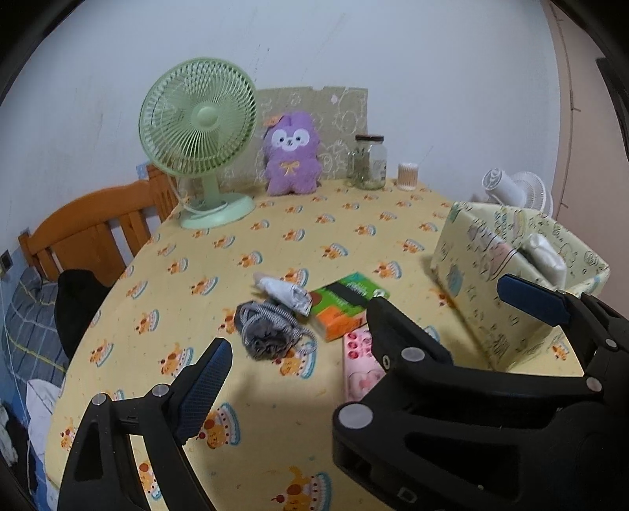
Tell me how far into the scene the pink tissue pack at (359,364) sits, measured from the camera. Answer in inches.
7.0 inches
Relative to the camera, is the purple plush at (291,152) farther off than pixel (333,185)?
no
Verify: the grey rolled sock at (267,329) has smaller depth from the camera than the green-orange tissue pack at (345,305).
yes
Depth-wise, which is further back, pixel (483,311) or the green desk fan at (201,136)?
the green desk fan at (201,136)
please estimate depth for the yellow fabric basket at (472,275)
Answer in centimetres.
19.1 centimetres
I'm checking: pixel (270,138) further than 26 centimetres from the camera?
yes
